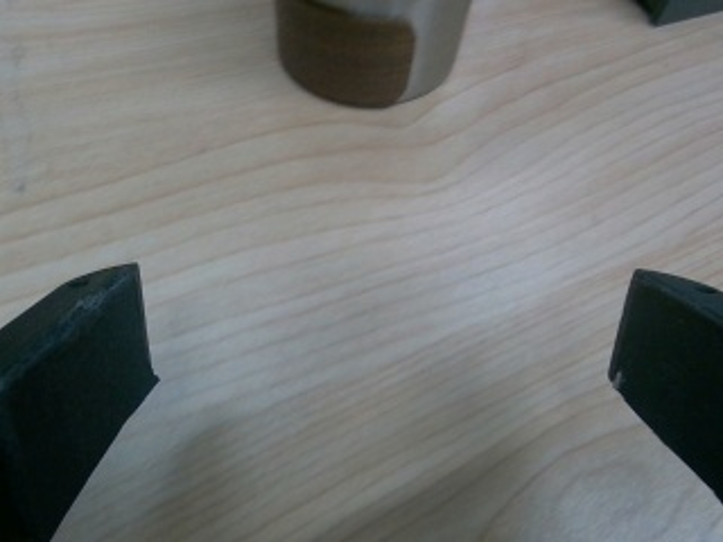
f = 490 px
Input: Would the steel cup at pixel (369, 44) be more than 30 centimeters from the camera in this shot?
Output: No
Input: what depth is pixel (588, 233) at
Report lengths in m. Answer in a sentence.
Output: In camera coordinates, pixel (588, 233) has a depth of 0.150 meters.
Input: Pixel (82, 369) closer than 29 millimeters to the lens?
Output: No
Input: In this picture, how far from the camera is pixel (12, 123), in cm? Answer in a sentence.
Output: From the lens, pixel (12, 123) is about 15.4 centimeters away.
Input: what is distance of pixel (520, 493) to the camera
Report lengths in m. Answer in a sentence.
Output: The z-distance from the camera to pixel (520, 493) is 0.110 meters.
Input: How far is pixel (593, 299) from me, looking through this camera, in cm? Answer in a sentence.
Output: From the lens, pixel (593, 299) is about 13.8 centimeters away.
